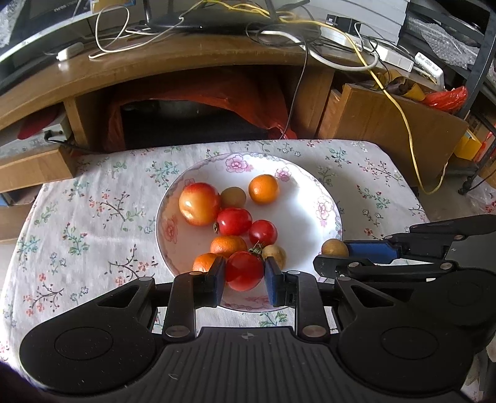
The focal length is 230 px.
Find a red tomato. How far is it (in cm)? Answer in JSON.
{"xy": [244, 270], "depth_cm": 14.1}
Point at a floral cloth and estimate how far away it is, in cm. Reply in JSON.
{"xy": [92, 217], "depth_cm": 23.4}
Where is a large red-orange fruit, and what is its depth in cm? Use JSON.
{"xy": [198, 202], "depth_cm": 21.0}
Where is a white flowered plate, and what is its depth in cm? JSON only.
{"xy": [306, 192], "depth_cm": 25.6}
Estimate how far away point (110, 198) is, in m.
0.254
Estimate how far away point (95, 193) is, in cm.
25.6
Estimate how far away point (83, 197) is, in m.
0.249
